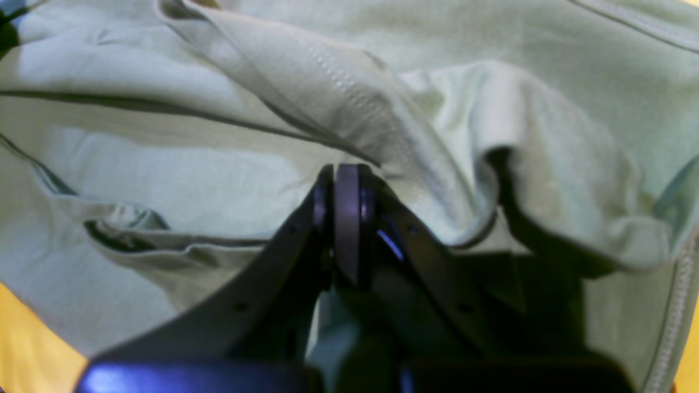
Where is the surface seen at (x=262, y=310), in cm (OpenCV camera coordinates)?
(-1.7, 2.2, 5.7)

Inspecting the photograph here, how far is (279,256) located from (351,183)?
3.4 cm

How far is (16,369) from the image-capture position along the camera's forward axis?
15.2cm

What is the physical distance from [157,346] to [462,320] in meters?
0.053

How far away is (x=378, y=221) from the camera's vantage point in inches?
3.61

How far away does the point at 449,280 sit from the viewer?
6.6cm

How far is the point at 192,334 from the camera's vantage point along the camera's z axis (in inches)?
2.00

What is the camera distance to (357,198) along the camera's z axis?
0.092m

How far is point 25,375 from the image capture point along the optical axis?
0.494 ft

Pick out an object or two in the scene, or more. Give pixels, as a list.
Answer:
- T-shirt [191, 180]

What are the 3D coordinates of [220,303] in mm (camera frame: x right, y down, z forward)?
(-25, 21, 59)

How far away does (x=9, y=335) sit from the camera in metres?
0.154

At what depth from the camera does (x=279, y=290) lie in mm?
62
